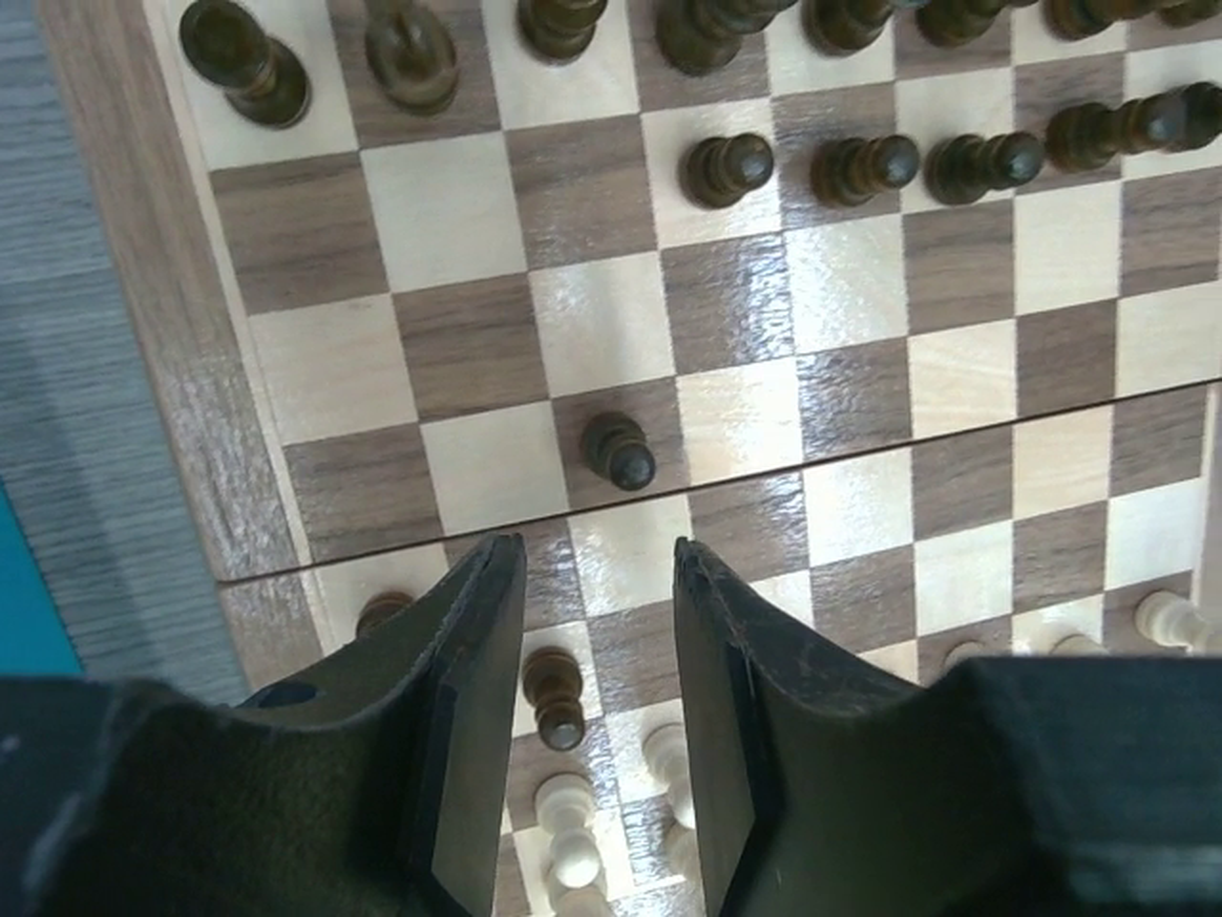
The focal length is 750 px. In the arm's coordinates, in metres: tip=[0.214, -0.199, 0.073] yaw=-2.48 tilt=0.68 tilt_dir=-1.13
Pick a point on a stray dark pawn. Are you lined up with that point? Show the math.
Stray dark pawn: pixel (617, 451)
Going straight down, the gripper lands at: (571, 506)
Offset right in the image ≈ 0.006 m
Offset up in the image ≈ 0.018 m
Image right, in the arm's axes = (cos(yaw), sin(yaw)) = (cos(-2.48), sin(-2.48)) = (-0.789, -0.614)
Image up, in the arm's axes = (-sin(yaw), cos(yaw)) = (0.614, -0.789)
Move = offset right * image right + offset up * image up = 0.006 * (-0.789, -0.614) + 0.018 * (0.614, -0.789) = (0.006, -0.018) m
Target = tip + move = (0.214, -0.199) + (0.006, -0.018) = (0.220, -0.217) m
Distance to move = sqrt(0.006^2 + (-0.018)^2) = 0.019 m
Lined up (within 0.02 m)? 0.019 < 0.02, so yes
